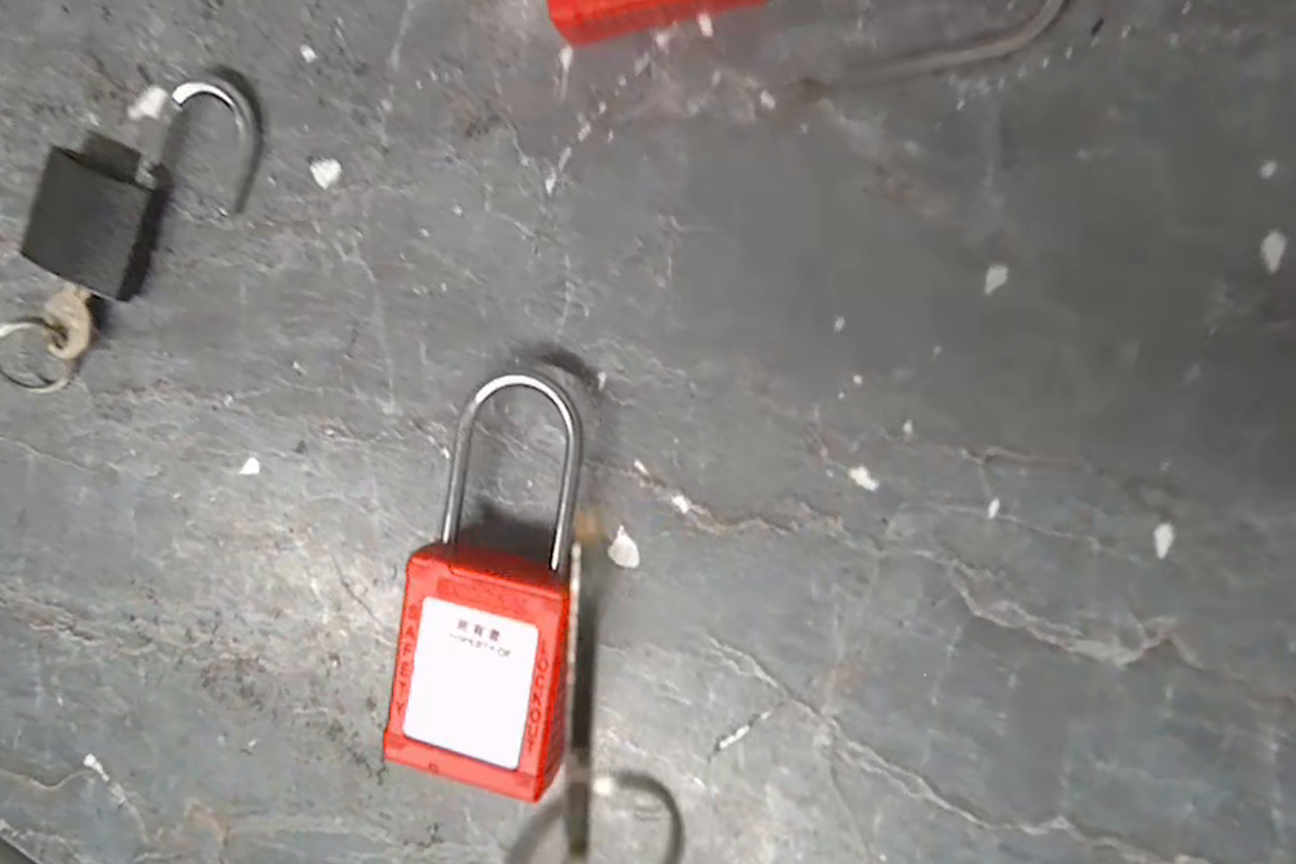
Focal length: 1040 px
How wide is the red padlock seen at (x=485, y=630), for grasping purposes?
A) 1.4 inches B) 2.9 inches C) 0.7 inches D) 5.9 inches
A

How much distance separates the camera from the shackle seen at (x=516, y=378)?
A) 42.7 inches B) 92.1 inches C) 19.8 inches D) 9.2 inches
D

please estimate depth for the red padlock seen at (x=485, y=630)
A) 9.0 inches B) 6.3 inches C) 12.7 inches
A

